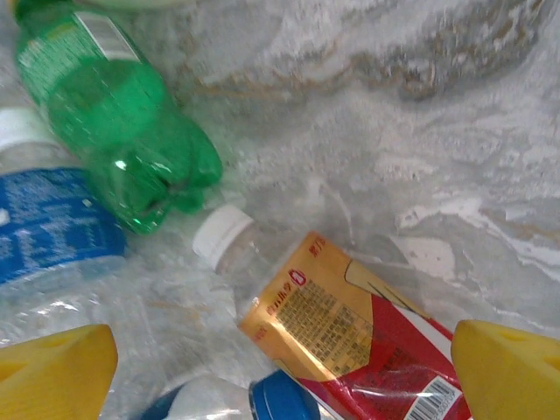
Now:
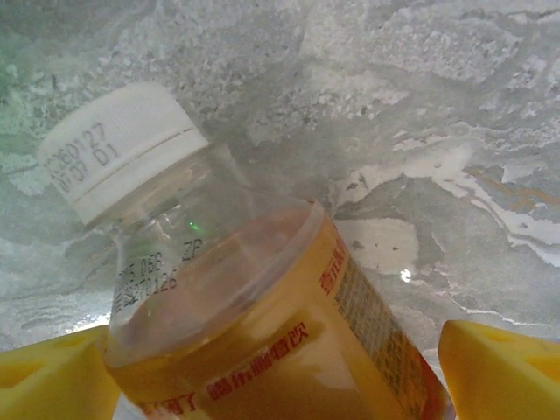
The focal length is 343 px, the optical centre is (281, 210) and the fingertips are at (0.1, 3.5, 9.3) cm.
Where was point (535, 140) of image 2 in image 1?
[523, 195]
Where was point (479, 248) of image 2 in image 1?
[498, 263]
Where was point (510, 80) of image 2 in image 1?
[499, 162]
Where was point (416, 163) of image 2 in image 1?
[447, 205]
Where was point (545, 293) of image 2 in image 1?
[557, 303]
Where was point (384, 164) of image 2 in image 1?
[427, 205]
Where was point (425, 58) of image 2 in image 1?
[447, 150]
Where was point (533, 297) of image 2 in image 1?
[548, 305]
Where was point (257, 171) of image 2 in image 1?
[354, 205]
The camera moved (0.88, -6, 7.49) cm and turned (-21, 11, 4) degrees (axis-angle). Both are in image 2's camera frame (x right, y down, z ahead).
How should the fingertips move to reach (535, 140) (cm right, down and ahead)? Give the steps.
Match in image 1: (523, 195)
Lens distortion: small
Corrected for the turn = (523, 195) rotated by (21, -11, -4) degrees = (446, 55)
Parallax in x = 446 - 535 = -89 px
Pixels from centre = 446 - 281 = 165 px
Depth = (focal length * move right - pixels from centre * move ahead) / parallax = (343 * 0.88 - 165 * 7.49) / (-89) = (301.84 - 1235.85) / (-89) = -934.01 / (-89) = 10.5 cm
Right of the camera = (x - centre x) * depth / focal length = (535 - 281) * 10.5 / 343 = 7.8 cm
Down from the camera = (y - centre y) * depth / focal length = (140 - 210) * 10.5 / 343 = -2.1 cm
From the fingertips = (right, down, depth) - fingertips = (7.8, -2.1, 10.5) - (0.1, 3.5, 9.3) = (7.7, -5.6, 1.2) cm
Would the fingertips close on that exact spot? no
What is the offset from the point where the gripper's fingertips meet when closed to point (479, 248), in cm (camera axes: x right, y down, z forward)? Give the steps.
Match in image 1: (498, 263)
Lens distortion: small
Corrected for the turn = (498, 263) rotated by (21, -11, -4) degrees = (416, 124)
Parallax in y = 124 - 248 = -124 px
Pixels from centre = 124 - 210 = -86 px
Depth = (focal length * move down - pixels from centre * move ahead) / parallax = (343 * (-6) - (-86) * 7.49) / (-124) = (-2058 - (-644.14)) / (-124) = -1413.86 / (-124) = 11.4 cm
Right of the camera = (x - centre x) * depth / focal length = (479 - 281) * 11.4 / 343 = 6.6 cm
Down from the camera = (y - centre y) * depth / focal length = (248 - 210) * 11.4 / 343 = 1.3 cm
From the fingertips = (right, down, depth) - fingertips = (6.6, 1.3, 11.4) - (0.1, 3.5, 9.3) = (6.5, -2.2, 2.1) cm
Would the fingertips close on that exact spot? no
